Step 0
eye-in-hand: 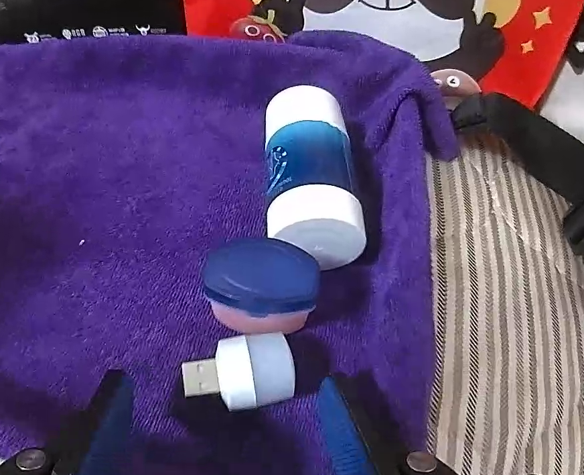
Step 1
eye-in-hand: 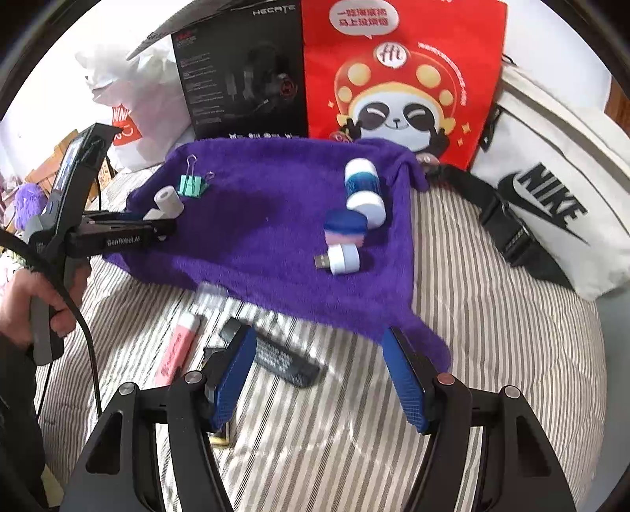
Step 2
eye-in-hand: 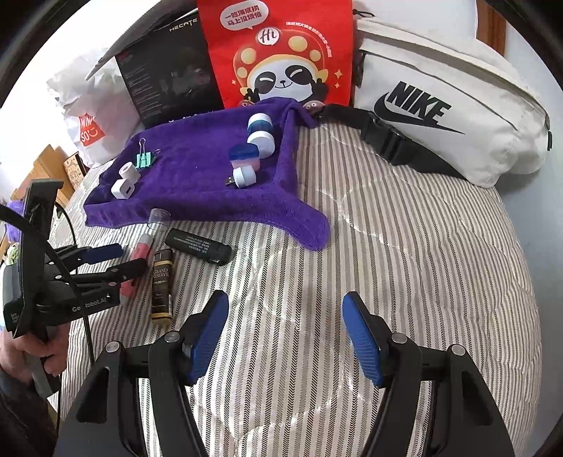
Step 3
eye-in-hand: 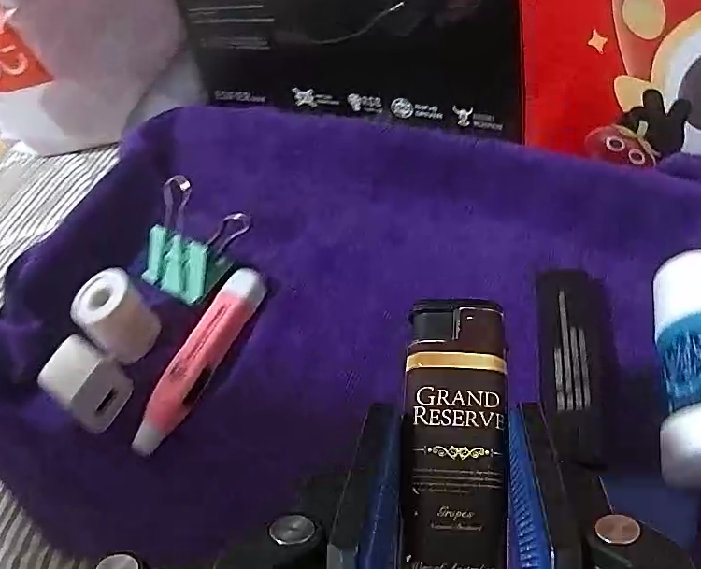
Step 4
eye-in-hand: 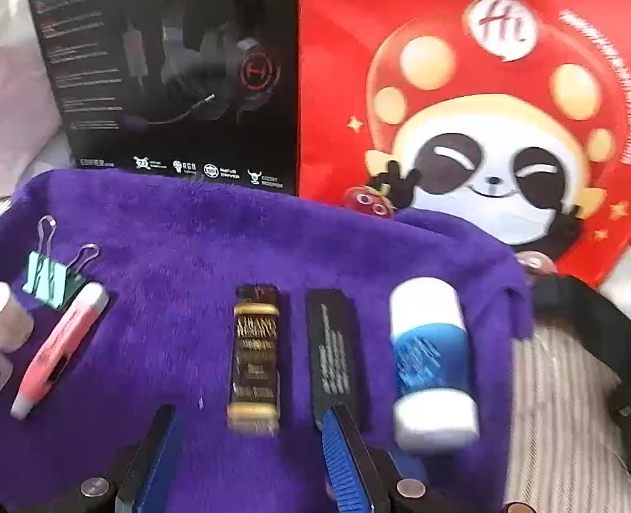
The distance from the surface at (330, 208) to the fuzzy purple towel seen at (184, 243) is 9 centimetres.
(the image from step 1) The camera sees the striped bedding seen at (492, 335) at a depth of 17 centimetres.
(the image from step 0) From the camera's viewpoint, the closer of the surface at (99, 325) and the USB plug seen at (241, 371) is the USB plug seen at (241, 371).
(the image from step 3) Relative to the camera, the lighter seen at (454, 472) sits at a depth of 11 centimetres.
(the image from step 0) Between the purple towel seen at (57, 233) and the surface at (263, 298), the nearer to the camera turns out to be the surface at (263, 298).
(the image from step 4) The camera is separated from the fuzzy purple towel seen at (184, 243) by 23 centimetres.
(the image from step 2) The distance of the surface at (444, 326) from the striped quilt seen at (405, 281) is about 6 centimetres.
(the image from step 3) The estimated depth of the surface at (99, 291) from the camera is 24 centimetres.
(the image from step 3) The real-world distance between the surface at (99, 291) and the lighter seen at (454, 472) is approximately 19 centimetres.
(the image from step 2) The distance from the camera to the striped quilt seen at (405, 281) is 17 centimetres.
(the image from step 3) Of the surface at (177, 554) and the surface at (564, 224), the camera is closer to the surface at (177, 554).
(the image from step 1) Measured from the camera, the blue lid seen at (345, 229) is 19 centimetres away.
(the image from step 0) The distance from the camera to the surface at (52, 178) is 18 centimetres.
